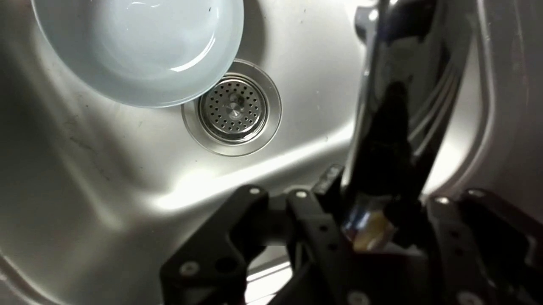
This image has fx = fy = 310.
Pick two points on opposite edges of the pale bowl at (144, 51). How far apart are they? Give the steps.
Real size: about 18.1 cm
Edges: (56, 54), (236, 54)
Size in the image = 236 - 56 = 180 px
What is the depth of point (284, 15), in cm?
35.8
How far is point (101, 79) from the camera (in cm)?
33.5
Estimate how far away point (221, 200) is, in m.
0.42
